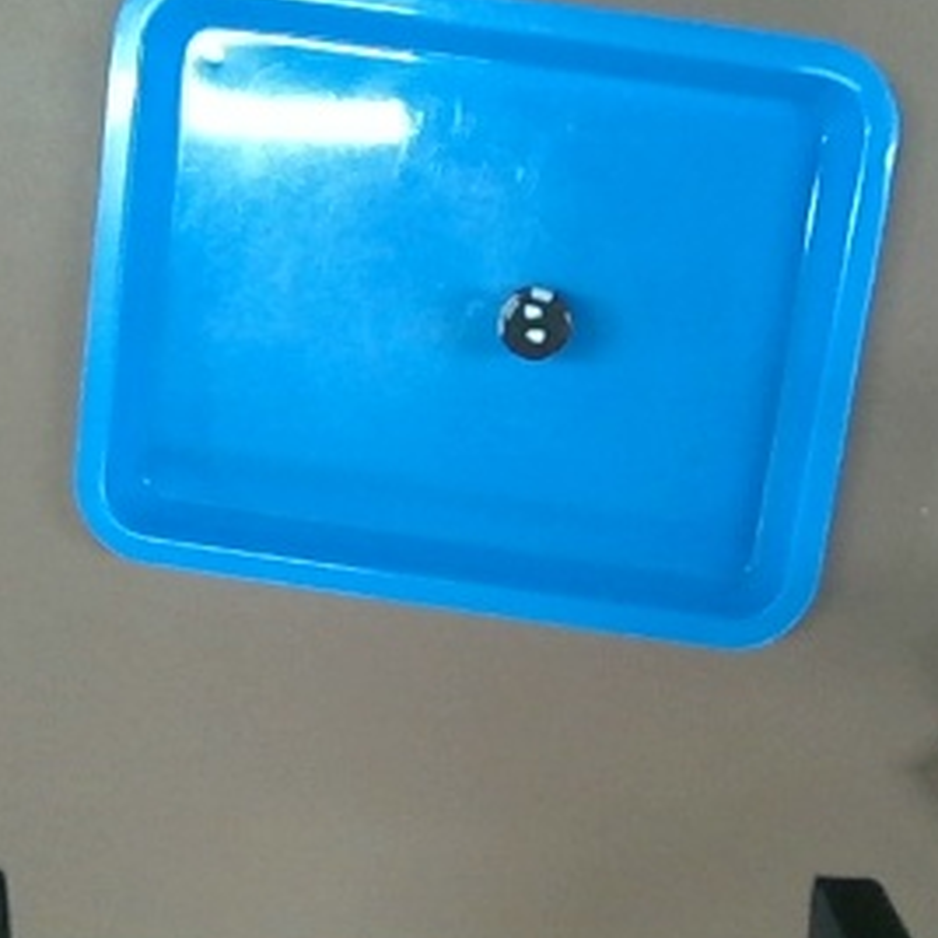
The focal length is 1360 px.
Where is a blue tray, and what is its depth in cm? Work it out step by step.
Location: (330, 397)
Edge pixels: (94, 251), (857, 355)
Size in pixels = sqrt((857 - 94)**2 + (355 - 251)**2) = 770 px
True size ~ 33.4 cm
Depth = focal length * true size / size in pixels = 1360 * 33.4 / 770 = 59.0 cm
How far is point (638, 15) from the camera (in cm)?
56.1
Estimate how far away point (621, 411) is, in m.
0.616
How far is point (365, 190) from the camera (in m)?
0.604
